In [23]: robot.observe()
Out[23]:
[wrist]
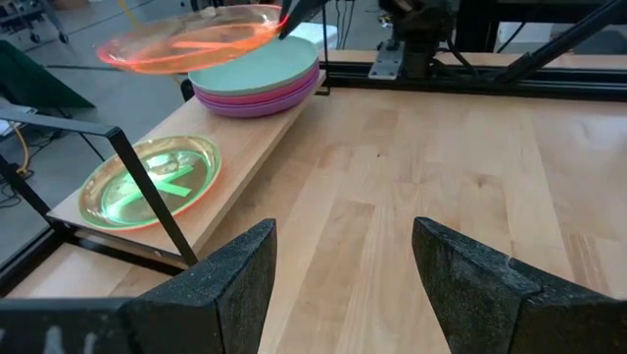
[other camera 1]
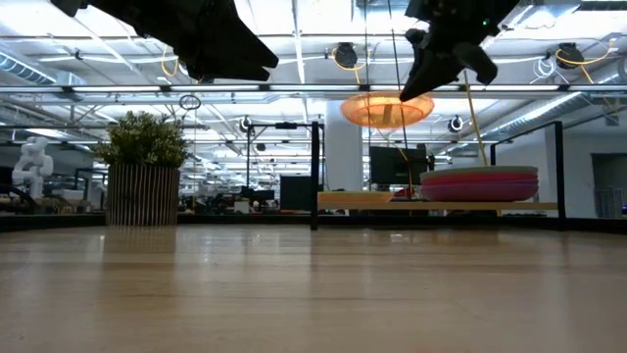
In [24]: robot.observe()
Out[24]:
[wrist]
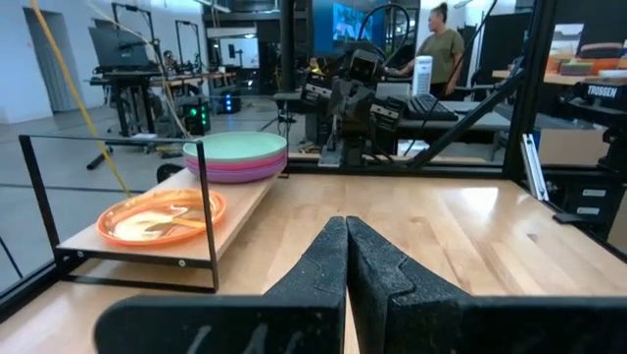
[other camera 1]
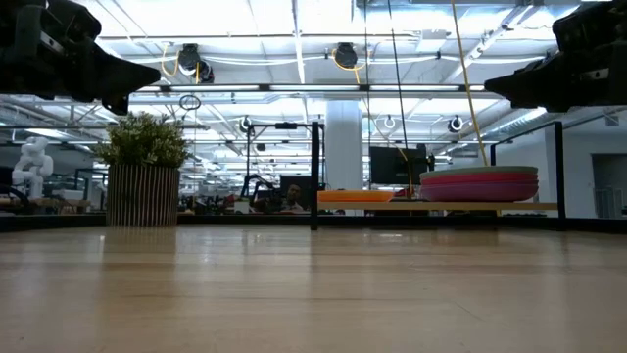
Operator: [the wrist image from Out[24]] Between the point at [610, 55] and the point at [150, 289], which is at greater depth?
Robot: The point at [610, 55] is farther.
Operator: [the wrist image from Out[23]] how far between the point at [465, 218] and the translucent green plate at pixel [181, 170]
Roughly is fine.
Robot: 33 centimetres or so.
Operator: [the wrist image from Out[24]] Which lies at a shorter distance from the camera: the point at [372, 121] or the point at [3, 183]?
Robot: The point at [372, 121] is closer.
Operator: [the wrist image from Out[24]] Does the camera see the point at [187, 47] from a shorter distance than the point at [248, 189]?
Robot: no
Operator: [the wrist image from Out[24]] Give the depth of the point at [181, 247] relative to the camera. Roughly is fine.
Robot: It's 38 centimetres away.
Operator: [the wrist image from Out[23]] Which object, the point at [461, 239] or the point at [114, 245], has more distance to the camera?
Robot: Looks like the point at [114, 245].
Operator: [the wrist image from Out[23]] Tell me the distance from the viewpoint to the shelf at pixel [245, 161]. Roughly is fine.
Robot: 39 centimetres, roughly.
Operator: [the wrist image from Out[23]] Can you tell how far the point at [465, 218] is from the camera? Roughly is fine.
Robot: 35 centimetres from the camera.
